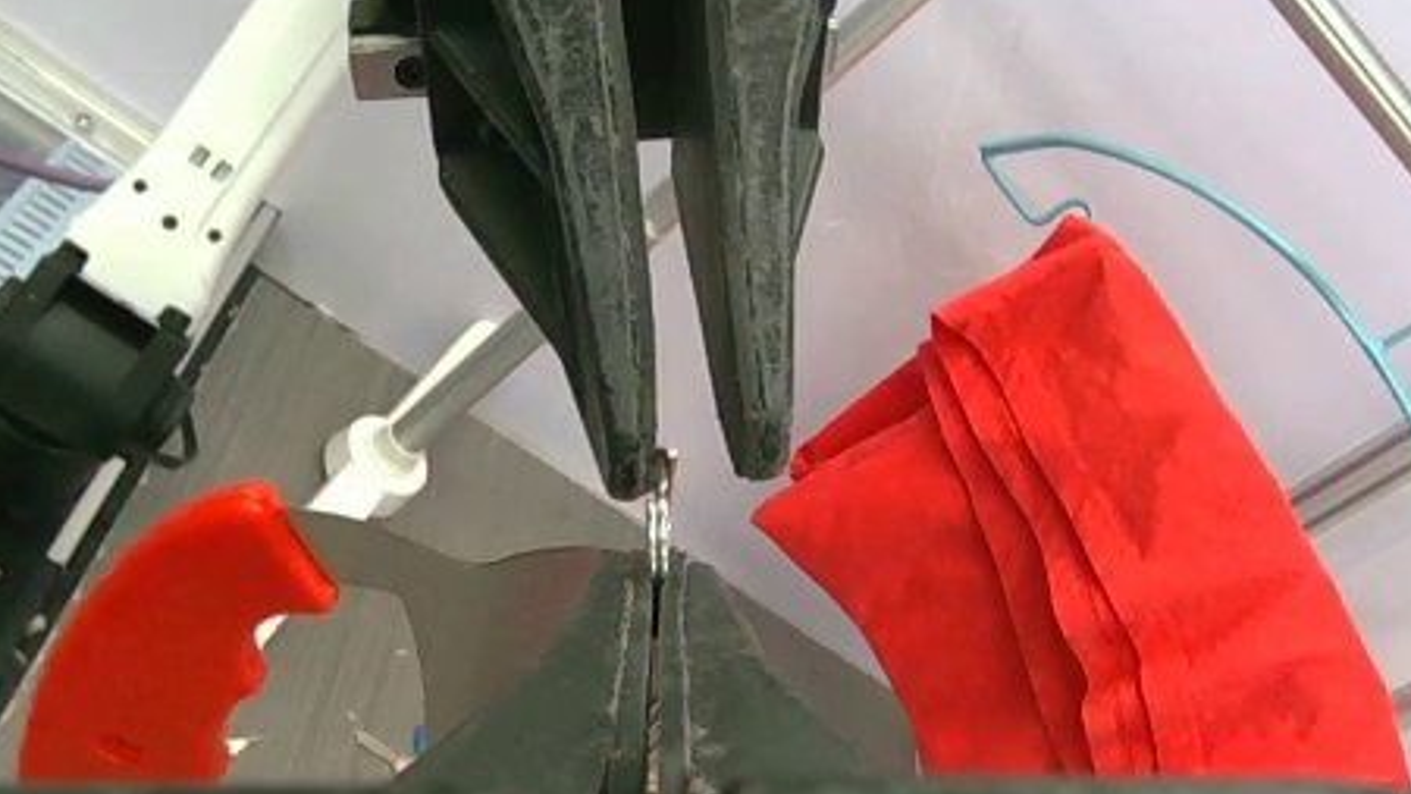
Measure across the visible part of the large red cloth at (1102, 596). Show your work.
Physical size ~ 25.6 cm
Edge pixels: (914, 727), (1275, 477)
Size in the image = sqrt((1275 - 914)**2 + (727 - 477)**2) = 439 px
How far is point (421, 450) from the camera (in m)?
0.746
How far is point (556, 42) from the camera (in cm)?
14.0
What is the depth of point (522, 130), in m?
0.157
